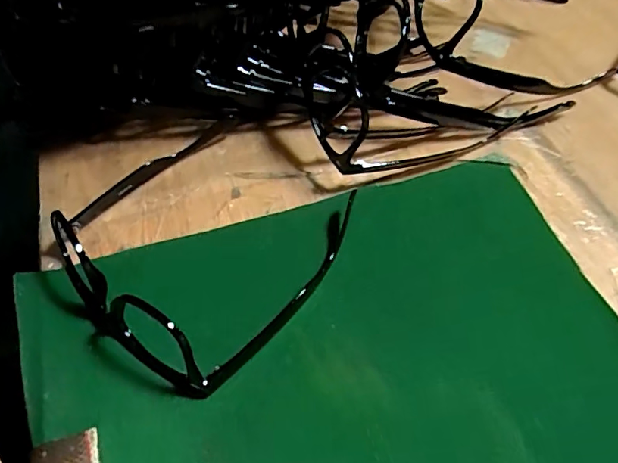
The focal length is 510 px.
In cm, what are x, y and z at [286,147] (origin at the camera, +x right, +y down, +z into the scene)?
(-1.7, -6.3, 37.4)

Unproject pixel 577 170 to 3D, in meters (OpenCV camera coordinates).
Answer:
(0.182, -0.042, 0.362)

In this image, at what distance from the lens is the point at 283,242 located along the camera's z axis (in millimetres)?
328

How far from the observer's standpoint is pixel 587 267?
0.320m

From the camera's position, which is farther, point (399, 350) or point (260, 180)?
point (260, 180)

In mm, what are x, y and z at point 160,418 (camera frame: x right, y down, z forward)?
(-79, 98, 266)

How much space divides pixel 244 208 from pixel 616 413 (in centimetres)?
23.6

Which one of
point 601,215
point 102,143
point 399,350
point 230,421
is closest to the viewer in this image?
point 230,421

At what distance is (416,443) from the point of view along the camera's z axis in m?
0.260

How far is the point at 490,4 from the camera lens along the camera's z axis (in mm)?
453

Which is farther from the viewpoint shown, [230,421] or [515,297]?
[515,297]

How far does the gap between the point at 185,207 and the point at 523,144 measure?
0.799 feet

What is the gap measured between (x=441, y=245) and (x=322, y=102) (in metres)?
0.136

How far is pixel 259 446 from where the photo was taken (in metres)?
0.257

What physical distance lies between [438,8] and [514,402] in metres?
0.342

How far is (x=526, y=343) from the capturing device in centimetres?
29.4

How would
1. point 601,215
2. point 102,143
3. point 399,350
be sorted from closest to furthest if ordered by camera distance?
1. point 399,350
2. point 601,215
3. point 102,143

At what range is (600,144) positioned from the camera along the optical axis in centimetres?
37.6

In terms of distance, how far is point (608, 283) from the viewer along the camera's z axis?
314 mm

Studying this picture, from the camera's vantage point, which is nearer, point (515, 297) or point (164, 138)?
point (515, 297)

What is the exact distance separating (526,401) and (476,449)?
3.9 cm

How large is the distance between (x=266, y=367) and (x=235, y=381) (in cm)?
1.8

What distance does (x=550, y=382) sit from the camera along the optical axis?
0.282 meters
